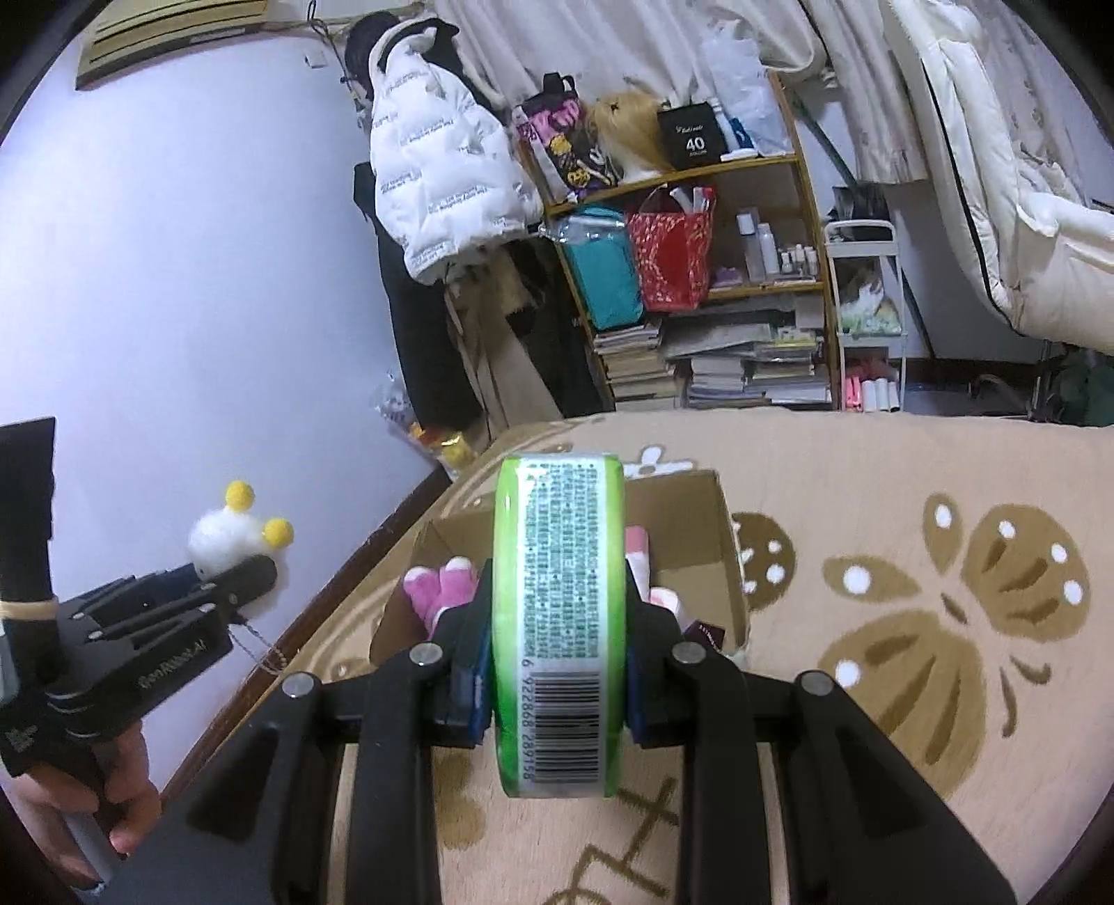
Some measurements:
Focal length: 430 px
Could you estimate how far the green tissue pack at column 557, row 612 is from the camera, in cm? Depth: 8.4 centimeters.
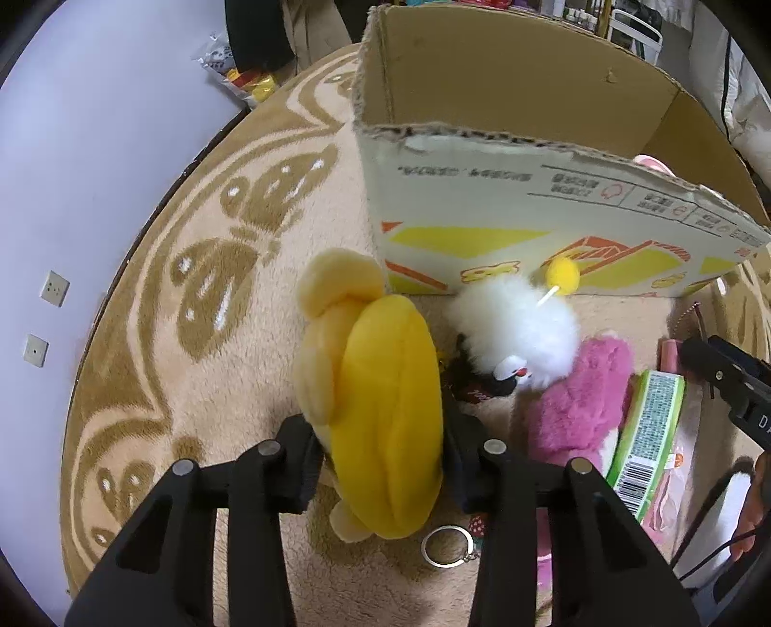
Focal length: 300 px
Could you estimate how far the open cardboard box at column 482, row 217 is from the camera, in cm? Depth: 8.9 centimeters.
